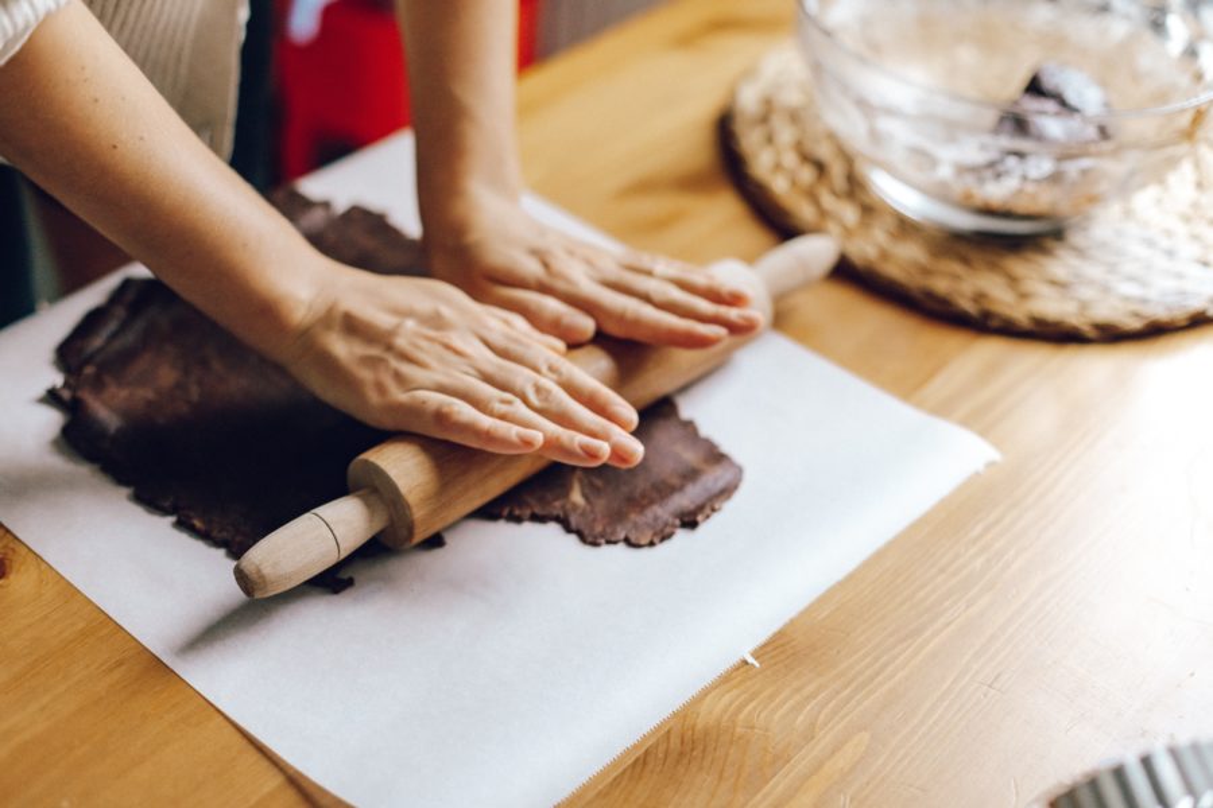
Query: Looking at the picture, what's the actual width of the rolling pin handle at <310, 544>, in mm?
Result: That'd be about 24 millimeters.
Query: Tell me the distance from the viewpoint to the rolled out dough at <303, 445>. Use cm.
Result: Depth: 82.1 centimeters.
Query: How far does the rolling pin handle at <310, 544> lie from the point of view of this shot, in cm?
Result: 73.7 centimeters or so.
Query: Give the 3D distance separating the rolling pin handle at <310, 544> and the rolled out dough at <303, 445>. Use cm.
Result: Roughly 9.4 centimeters.
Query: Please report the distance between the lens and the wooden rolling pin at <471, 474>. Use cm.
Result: Around 78.0 centimeters.
